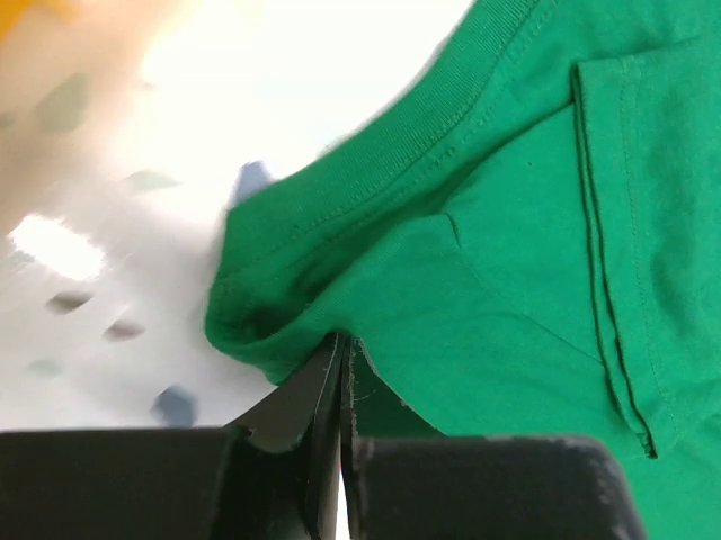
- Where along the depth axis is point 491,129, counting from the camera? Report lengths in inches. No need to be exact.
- Depth: 6 inches.
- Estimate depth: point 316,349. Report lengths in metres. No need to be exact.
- The depth is 0.13 metres.
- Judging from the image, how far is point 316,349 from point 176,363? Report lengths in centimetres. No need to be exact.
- Close to 5 centimetres.
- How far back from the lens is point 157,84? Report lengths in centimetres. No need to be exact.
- I'd estimate 12 centimetres.
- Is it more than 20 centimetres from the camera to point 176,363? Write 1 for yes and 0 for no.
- 0
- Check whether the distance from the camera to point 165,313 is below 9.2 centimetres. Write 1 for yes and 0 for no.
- 0
